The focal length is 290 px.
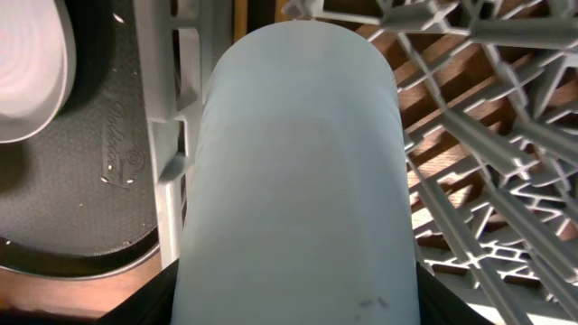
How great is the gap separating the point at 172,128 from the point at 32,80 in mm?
187

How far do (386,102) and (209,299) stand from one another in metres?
0.069

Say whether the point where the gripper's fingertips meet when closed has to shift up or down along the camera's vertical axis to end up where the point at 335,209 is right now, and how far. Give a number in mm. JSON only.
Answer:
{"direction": "up", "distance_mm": 24}

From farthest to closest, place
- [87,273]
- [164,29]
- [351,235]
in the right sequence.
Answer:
1. [87,273]
2. [164,29]
3. [351,235]

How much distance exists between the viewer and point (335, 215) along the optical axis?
65 millimetres

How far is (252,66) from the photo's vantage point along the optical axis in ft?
0.272

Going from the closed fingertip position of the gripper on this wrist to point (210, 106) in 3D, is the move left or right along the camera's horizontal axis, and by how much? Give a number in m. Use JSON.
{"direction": "left", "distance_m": 0.023}

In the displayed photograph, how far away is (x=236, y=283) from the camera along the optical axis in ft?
0.200

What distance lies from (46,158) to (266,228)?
0.972ft

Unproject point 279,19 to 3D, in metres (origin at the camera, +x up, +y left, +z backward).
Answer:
(0.089, 0.004, -0.183)

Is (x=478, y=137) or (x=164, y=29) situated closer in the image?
(x=164, y=29)

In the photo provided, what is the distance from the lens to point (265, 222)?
64 millimetres

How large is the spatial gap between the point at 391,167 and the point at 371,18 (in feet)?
0.444

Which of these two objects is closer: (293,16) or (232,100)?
(232,100)

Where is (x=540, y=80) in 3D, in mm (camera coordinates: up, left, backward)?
(50, -158, -180)

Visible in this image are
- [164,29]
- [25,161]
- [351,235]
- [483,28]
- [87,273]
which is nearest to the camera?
[351,235]

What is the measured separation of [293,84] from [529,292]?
0.275 meters

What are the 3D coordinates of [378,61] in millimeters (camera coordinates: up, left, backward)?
(31, -28, -90)

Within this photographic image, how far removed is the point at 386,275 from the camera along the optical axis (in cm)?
6.4

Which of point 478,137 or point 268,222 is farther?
point 478,137

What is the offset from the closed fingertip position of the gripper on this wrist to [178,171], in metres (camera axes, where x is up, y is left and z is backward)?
(0.030, 0.051, -0.045)

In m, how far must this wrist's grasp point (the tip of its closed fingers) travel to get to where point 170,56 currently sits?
0.092

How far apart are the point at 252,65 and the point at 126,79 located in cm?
18.4

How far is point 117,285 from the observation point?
1.088ft

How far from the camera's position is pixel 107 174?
26.5 centimetres

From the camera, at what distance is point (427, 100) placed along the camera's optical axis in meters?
0.202

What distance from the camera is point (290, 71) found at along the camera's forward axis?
0.079 meters
